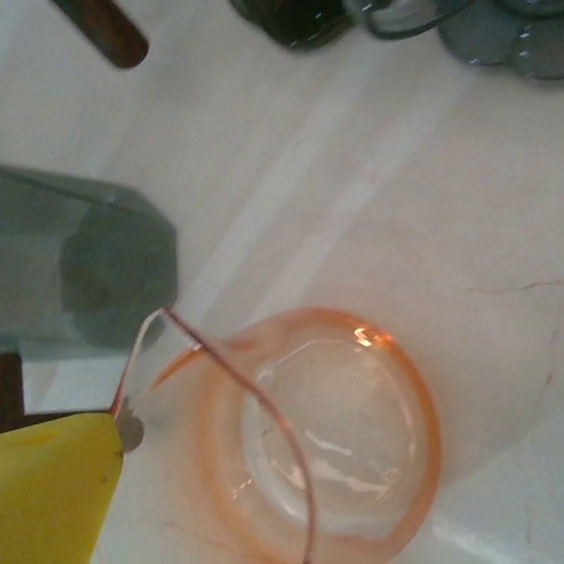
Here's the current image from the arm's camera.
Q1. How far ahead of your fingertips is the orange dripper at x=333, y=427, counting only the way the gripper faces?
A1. 8.6cm.

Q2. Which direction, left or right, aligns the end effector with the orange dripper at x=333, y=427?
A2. Left.

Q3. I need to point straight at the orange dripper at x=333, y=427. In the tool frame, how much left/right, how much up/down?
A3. 1.2cm left, then 8.3cm down.

